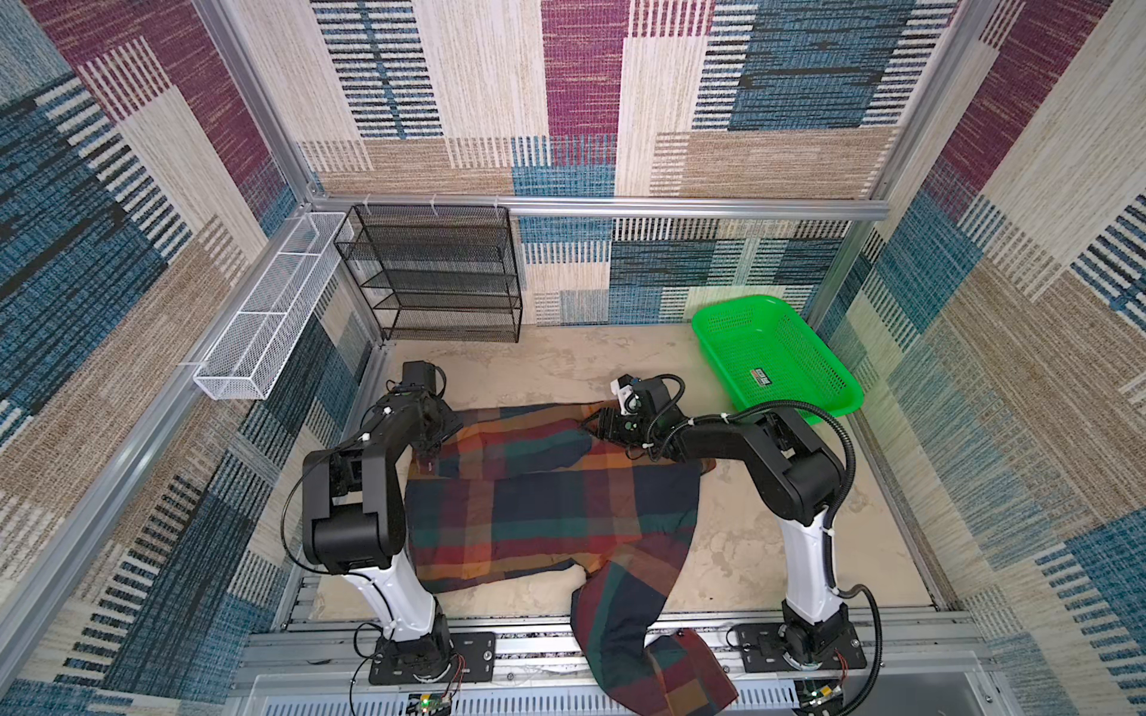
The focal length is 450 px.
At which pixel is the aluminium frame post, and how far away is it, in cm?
(877, 200), 96.3 cm
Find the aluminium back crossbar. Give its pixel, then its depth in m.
(877, 207), 0.963 m
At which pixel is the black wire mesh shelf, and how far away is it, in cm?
(425, 272), 112.8 cm
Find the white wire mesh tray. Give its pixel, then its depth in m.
(255, 348), 0.731 m
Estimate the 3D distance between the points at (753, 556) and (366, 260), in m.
1.071
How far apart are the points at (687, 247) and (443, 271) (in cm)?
60.4
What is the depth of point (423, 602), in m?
0.640
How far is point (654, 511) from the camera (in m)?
0.897
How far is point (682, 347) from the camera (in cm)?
119.9
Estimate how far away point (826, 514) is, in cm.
57.1
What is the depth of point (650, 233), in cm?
106.3
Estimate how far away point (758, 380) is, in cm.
111.1
